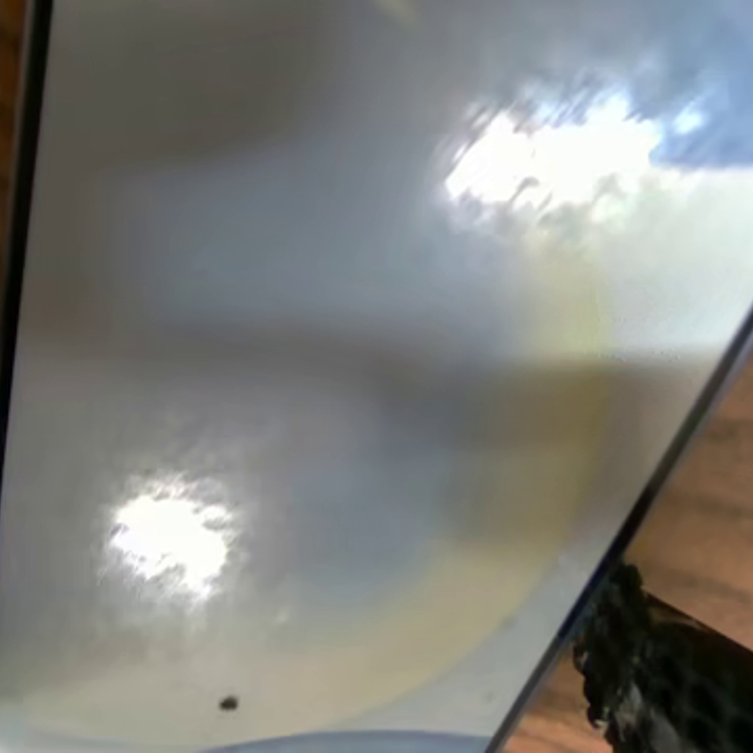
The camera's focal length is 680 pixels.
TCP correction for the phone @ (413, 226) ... 0.014 m right, then 0.055 m up
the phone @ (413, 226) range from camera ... 0.073 m
